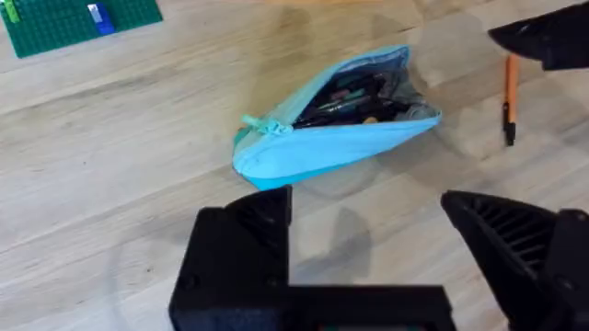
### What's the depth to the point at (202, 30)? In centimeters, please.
Depth: 41.4 cm.

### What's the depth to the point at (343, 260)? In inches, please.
I'd estimate 15.5 in.

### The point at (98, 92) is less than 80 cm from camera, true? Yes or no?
yes

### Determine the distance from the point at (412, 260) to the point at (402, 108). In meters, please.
~0.185 m

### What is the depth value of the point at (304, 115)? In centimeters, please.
About 37.3 cm from the camera.

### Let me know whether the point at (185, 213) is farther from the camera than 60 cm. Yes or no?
no

